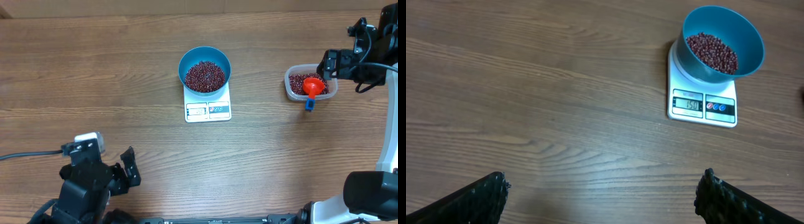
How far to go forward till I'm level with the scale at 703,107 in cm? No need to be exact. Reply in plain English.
Close to 32 centimetres.
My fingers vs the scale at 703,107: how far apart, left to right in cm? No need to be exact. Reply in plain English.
It's 21 centimetres to the right.
